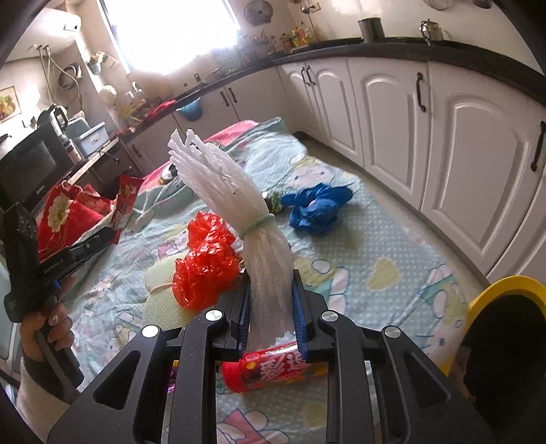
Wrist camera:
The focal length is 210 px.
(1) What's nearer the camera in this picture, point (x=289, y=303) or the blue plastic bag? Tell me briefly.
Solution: Point (x=289, y=303).
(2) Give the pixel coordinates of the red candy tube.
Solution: (x=273, y=369)
